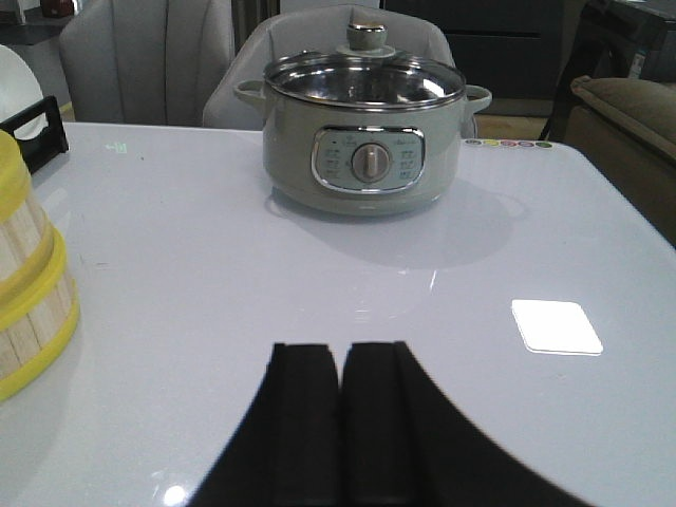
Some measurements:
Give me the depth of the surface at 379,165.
around 21.2in
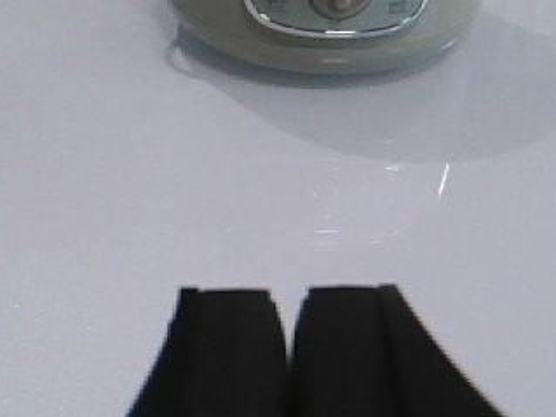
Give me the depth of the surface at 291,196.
around 19.4in
